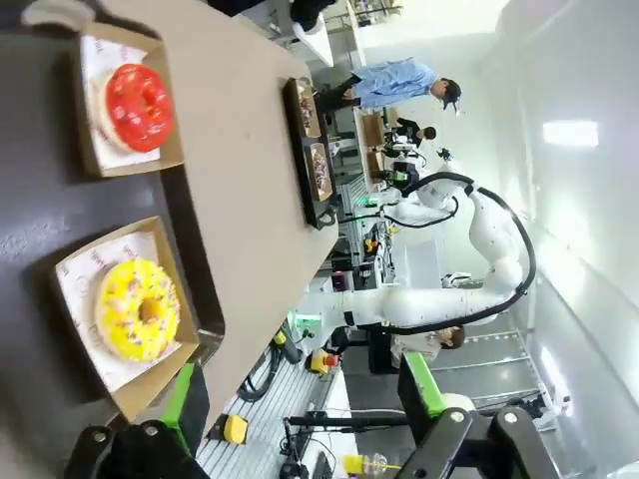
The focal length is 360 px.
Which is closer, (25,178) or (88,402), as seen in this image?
(25,178)

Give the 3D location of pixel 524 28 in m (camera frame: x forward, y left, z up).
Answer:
(2.924, -2.283, 2.358)

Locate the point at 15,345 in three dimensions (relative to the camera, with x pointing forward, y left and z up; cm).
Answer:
(19.0, 21.5, -7.1)

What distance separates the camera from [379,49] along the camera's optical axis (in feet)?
13.28

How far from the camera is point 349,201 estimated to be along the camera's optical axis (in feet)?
9.24

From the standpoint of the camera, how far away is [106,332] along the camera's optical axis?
0.26 metres

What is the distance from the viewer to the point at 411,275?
2.89 m

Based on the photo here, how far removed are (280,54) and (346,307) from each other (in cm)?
75.8

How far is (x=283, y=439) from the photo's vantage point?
3.031ft

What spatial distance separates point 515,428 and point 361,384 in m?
4.34

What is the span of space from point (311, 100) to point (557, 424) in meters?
3.94

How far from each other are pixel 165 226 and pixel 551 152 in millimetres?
3881

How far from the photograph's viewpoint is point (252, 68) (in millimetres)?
680

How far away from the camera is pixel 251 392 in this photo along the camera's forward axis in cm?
80.1

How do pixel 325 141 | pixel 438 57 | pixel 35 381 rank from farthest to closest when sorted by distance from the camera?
pixel 438 57 → pixel 325 141 → pixel 35 381

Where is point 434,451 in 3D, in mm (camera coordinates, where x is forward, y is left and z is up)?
(75, -30, -50)

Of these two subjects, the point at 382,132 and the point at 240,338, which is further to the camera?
the point at 382,132

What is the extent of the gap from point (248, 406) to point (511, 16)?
4579mm

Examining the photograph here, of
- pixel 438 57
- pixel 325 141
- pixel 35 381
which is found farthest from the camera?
pixel 438 57

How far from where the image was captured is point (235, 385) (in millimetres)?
488

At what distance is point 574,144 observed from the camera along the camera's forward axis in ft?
8.32

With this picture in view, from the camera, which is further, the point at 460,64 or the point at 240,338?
the point at 460,64

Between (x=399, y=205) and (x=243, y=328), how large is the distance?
7.663 feet
